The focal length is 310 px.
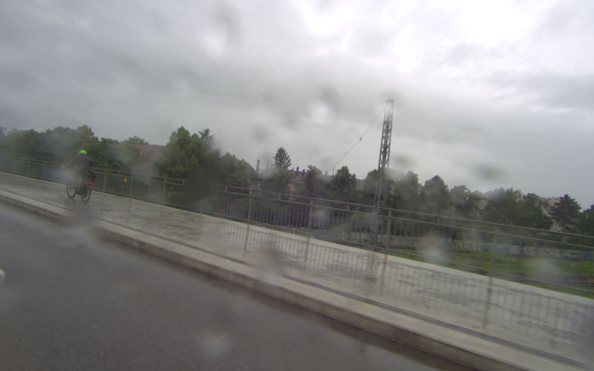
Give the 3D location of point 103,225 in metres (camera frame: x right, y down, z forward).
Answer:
(-4.65, 0.93, 7.54)

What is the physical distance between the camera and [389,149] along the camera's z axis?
19.0m

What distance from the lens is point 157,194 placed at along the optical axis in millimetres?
13615

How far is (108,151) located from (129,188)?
48.8 meters

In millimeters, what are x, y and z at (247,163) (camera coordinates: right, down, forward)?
(-12239, -5312, 77467)

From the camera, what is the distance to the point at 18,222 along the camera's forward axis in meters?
7.43

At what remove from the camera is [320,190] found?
65746mm

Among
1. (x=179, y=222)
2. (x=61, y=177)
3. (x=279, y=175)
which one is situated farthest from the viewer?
(x=279, y=175)

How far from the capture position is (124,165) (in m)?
58.0

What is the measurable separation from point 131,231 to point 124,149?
70402mm

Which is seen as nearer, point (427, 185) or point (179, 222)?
point (179, 222)

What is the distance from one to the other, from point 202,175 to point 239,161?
33.4 feet

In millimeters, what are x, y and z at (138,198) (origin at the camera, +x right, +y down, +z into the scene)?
(-7193, 561, 14244)

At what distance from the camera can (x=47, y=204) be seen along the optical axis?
385 inches

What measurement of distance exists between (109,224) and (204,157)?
65.7 m

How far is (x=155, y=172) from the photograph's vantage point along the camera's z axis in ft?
227

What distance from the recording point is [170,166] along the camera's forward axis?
6729 cm

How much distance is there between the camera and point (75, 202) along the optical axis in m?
11.1

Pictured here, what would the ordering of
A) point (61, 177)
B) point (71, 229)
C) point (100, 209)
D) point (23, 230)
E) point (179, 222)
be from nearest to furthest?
point (23, 230) < point (71, 229) < point (179, 222) < point (100, 209) < point (61, 177)

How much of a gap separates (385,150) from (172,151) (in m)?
58.6

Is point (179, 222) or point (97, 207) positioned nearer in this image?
point (179, 222)

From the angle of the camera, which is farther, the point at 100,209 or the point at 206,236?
the point at 100,209

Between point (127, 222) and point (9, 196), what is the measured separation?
5696 mm
